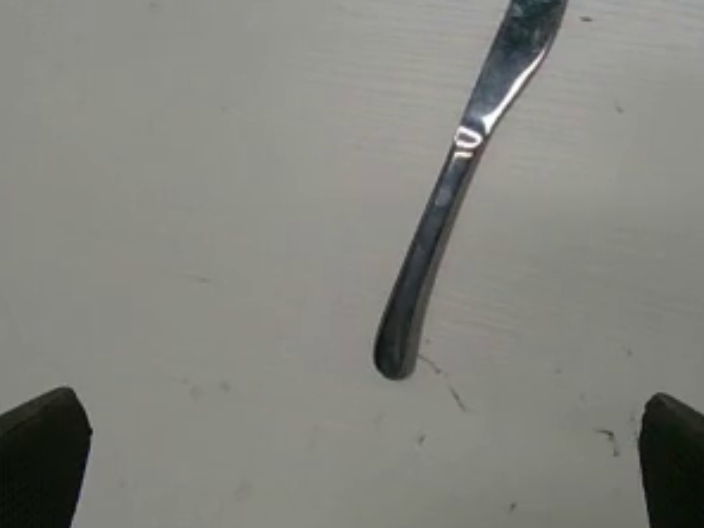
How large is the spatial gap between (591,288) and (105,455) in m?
0.259

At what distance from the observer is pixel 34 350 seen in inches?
19.07

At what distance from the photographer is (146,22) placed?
0.440 metres

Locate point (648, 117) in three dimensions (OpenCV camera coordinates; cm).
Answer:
(12.1, -6.0, 37.8)

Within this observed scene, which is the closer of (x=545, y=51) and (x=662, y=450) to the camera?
(x=662, y=450)

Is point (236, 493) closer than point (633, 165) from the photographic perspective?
No

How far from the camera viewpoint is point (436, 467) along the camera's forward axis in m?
0.425

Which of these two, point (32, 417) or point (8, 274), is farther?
point (8, 274)

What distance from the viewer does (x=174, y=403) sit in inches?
18.25

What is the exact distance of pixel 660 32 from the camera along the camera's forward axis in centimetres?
37.2

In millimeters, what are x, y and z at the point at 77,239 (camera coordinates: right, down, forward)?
(-135, -12, 467)

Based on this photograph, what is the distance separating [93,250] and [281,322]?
103 millimetres

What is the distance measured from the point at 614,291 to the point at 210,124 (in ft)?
0.648

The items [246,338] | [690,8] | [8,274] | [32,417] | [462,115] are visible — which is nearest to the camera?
[32,417]

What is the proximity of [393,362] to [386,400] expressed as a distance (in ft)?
0.063

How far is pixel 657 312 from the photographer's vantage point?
0.386 meters

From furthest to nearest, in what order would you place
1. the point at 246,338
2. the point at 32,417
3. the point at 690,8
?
the point at 246,338 → the point at 690,8 → the point at 32,417

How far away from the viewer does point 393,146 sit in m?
0.412

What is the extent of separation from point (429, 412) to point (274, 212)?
116 mm

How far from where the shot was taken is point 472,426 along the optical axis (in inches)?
16.44

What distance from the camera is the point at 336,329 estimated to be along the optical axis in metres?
0.432

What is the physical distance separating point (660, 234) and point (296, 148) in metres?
0.164

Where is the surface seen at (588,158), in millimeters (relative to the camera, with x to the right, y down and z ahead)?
(99, -44, 387)
